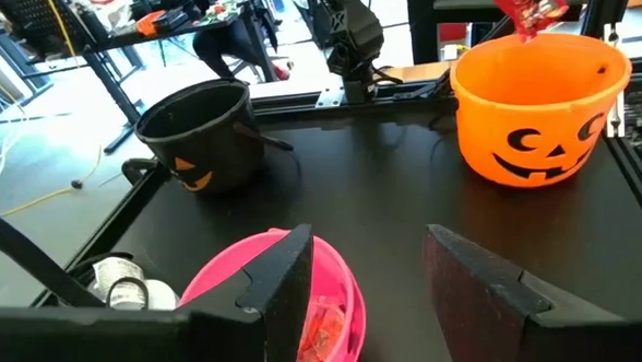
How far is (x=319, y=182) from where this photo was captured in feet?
1.778

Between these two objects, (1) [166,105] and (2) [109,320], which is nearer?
(2) [109,320]

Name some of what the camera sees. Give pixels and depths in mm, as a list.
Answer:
- pink bucket (232, 257): 321 mm

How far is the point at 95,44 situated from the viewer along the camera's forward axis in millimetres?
2127

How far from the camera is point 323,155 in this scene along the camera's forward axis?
0.587 meters

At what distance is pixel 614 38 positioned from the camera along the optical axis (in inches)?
18.02

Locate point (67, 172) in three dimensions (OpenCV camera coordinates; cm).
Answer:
(-194.8, -6.8, 271.1)

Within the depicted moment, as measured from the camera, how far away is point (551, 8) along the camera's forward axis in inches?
13.89

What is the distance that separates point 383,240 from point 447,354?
14.6cm

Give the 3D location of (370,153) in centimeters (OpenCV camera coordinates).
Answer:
(7.9, -4.4, 56.1)

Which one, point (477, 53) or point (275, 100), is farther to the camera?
point (275, 100)

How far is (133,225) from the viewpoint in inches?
22.70

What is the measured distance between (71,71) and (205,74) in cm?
237.7

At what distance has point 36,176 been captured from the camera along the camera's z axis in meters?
2.790

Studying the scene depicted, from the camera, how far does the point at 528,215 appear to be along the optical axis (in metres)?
0.403

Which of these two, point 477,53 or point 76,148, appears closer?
point 477,53

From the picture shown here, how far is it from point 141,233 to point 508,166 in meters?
0.530

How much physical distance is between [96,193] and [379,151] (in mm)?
2436
